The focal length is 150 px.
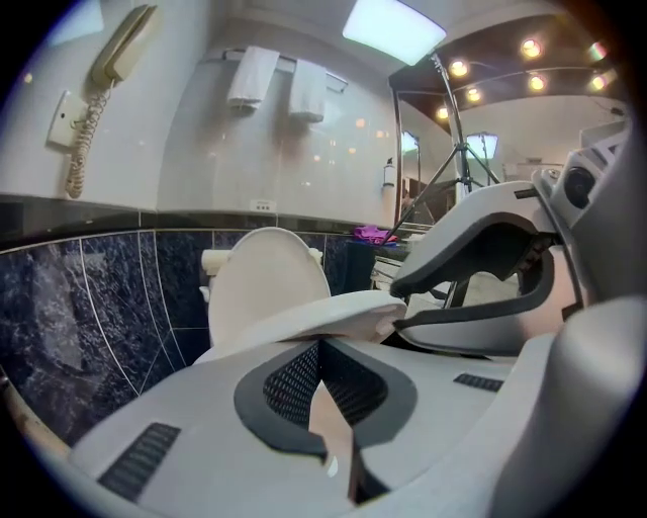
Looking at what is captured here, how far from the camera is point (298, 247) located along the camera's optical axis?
443 millimetres

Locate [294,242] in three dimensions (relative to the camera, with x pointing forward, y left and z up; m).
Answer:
(0.438, 0.076, 0.045)

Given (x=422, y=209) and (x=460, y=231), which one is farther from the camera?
(x=422, y=209)

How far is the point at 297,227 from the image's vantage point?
0.628 meters

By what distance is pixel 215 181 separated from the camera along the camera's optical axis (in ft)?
1.490

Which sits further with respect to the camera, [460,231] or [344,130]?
[344,130]

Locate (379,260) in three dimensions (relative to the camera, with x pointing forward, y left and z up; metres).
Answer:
(0.580, -0.232, -0.011)

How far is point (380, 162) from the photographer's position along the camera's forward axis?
76.0cm

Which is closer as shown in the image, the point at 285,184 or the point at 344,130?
the point at 285,184

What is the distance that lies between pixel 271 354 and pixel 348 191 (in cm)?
75.1

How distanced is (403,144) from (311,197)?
81.6 cm

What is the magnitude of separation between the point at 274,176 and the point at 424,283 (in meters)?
0.622

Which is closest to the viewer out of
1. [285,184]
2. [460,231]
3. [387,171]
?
[460,231]

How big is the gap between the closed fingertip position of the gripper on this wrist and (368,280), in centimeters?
56.8

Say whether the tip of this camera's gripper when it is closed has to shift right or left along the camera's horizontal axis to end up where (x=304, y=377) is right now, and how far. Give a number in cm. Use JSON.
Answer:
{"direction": "left", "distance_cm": 1.8}

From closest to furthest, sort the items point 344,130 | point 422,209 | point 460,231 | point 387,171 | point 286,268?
point 460,231
point 286,268
point 344,130
point 387,171
point 422,209

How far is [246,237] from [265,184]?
0.278 m

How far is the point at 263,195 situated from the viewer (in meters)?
0.542

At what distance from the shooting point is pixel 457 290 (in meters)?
0.328

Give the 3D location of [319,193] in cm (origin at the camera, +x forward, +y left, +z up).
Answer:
(64.2, 0.3, 28.2)

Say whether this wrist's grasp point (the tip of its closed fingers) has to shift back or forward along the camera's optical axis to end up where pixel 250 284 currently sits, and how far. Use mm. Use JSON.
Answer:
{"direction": "forward", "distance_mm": 274}

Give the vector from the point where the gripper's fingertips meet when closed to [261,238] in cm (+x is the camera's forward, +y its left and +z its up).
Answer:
(28.9, 16.9, 10.7)

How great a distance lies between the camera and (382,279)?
561 millimetres

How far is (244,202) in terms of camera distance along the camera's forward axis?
1.695 ft

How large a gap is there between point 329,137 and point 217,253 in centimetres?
68.5

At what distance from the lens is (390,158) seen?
732 millimetres

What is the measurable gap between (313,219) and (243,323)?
48.3 centimetres
